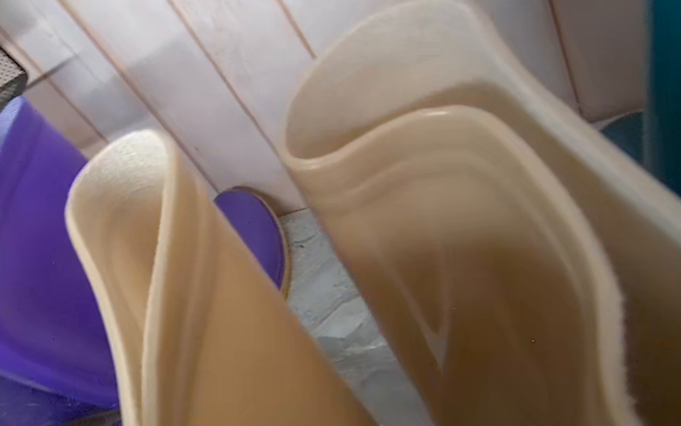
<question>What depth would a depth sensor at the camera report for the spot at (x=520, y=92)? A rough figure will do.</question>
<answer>149 mm</answer>
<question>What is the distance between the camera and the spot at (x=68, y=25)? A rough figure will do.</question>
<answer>426 mm</answer>
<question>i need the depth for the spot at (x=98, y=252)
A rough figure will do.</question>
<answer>115 mm</answer>
